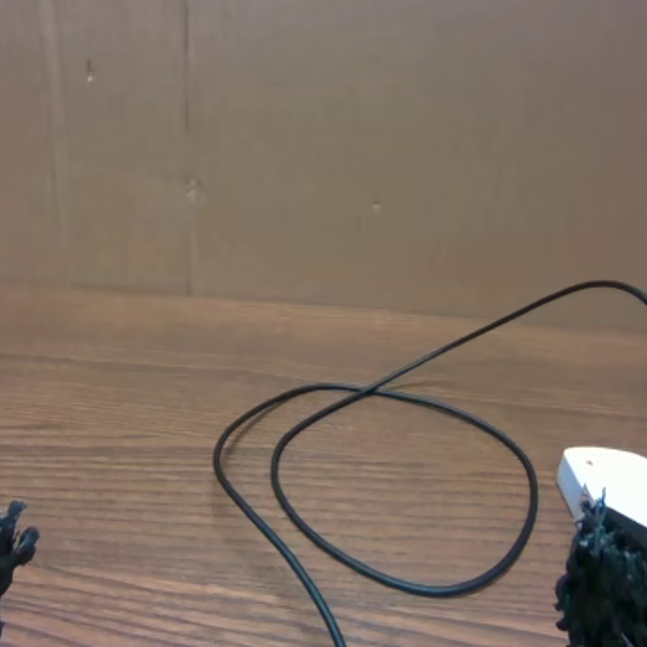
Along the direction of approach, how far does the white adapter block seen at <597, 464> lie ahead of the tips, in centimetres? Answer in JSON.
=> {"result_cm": 22.6}
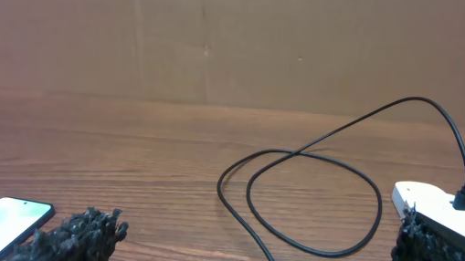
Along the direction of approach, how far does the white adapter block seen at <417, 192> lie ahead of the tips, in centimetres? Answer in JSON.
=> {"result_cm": 22.2}
